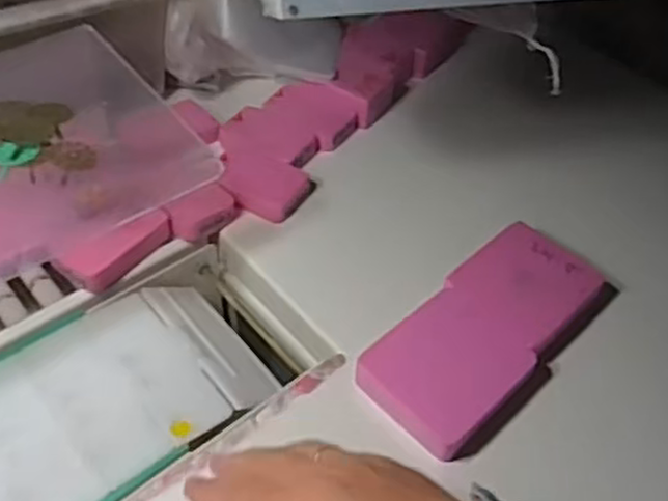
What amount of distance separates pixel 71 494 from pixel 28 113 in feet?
0.733

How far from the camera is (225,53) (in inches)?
25.21

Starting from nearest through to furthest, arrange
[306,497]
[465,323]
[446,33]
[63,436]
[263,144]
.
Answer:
[306,497] < [63,436] < [465,323] < [263,144] < [446,33]

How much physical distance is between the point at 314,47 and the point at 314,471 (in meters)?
0.407

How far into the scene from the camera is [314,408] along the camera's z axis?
1.536 ft

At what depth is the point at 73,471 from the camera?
42.7 cm

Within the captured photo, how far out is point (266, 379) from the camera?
487 millimetres

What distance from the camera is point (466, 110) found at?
2.257ft

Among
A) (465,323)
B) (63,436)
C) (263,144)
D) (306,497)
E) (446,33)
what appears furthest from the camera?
(446,33)

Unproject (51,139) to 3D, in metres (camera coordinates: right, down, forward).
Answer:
(-0.165, -0.067, 0.455)

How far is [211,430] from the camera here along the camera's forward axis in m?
0.451

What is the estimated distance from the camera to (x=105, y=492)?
0.423 meters

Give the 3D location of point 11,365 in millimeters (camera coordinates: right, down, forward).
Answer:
(-189, 66, 470)

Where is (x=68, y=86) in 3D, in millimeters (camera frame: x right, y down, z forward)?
(-191, -121, 558)

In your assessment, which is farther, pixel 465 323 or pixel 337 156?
pixel 337 156

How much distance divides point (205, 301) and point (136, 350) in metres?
0.074

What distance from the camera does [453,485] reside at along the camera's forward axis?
435 millimetres

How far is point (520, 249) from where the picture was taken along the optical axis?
0.522m

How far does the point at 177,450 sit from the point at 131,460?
25mm

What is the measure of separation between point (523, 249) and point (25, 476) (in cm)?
33.4

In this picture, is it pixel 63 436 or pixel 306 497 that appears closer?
pixel 306 497

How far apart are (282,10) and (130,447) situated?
253mm
